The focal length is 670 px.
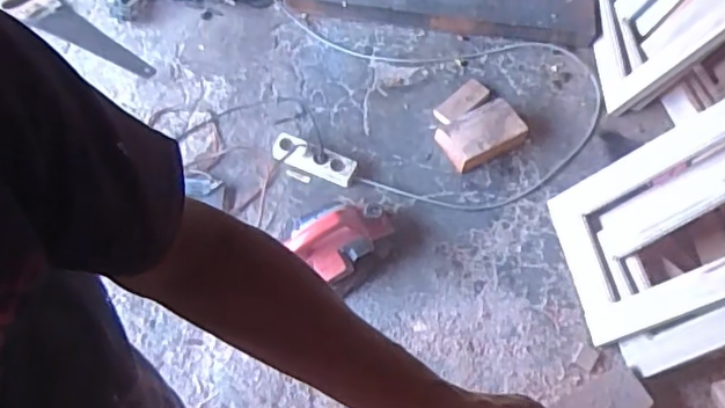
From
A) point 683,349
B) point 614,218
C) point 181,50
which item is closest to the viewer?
point 683,349

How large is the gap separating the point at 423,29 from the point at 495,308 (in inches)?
31.15

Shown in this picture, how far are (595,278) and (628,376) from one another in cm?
21.0

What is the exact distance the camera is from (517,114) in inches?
65.50

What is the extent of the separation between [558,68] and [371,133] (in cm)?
54.2

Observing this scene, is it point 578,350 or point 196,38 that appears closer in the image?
point 578,350

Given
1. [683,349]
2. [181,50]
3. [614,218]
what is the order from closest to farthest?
[683,349] → [614,218] → [181,50]

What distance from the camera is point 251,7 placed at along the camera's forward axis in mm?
1773

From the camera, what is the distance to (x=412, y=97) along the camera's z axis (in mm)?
1689

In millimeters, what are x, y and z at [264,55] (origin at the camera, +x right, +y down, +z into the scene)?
(-255, -387, 1737)

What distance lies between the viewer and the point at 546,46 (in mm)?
1783

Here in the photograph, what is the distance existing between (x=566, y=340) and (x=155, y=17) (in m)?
1.294

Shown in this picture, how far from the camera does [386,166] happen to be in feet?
5.180

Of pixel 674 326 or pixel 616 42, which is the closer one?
pixel 674 326

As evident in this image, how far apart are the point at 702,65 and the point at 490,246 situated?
69.2cm

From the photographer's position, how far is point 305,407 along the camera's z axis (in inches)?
52.15

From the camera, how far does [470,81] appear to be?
5.567 feet

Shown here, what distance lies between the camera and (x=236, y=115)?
5.335ft

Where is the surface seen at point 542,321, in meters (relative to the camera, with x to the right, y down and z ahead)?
(0.384, 0.251, 1.424)

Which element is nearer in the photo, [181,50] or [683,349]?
[683,349]

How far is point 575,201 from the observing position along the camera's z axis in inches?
59.31

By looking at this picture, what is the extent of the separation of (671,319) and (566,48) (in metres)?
0.808

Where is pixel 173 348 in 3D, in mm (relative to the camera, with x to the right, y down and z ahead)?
(-392, 299, 1383)
